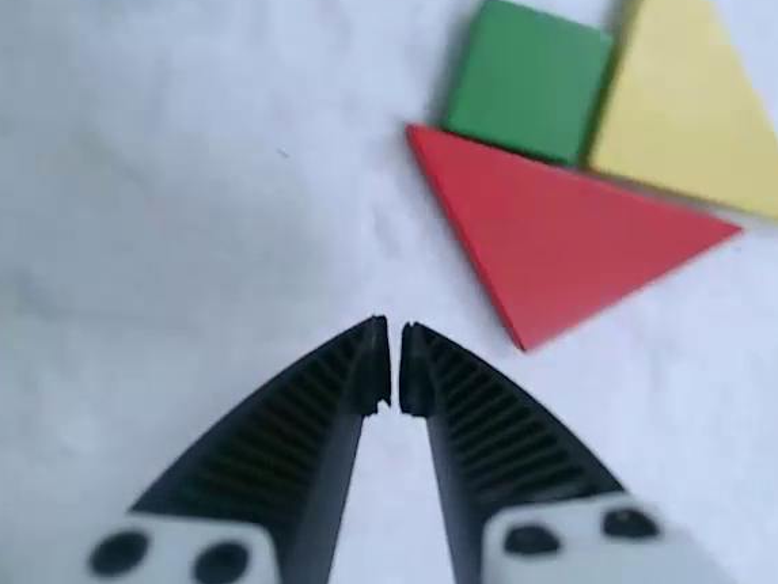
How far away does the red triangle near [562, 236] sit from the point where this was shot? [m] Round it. 0.16
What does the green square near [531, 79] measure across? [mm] 39
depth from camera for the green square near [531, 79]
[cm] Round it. 16
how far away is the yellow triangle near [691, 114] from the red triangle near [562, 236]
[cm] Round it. 5
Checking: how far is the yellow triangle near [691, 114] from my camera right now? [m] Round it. 0.16
